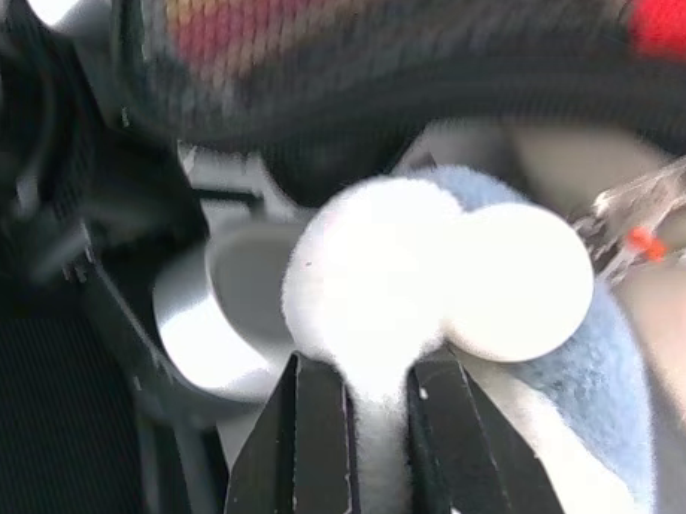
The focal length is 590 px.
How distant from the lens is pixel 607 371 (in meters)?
0.097

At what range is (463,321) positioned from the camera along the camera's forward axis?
91 mm

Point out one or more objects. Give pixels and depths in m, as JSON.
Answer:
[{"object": "white-and-blue fluffy charm", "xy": [449, 295], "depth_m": 0.091}]

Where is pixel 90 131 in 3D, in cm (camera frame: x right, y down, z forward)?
(-9.3, -4.6, 21.1)

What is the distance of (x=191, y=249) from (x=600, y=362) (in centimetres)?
19.1

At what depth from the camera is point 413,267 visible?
91mm

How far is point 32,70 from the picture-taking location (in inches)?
7.84

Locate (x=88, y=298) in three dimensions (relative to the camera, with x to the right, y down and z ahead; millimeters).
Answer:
(-107, 18, 240)

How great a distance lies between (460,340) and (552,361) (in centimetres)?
1.6

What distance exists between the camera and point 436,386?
0.081 metres

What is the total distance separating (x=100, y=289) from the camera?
233 mm

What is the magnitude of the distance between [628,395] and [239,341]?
15.8cm

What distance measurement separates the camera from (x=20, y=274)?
0.226 metres

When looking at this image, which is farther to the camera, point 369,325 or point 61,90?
point 61,90

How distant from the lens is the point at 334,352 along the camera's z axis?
0.085 metres

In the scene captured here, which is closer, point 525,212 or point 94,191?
point 525,212
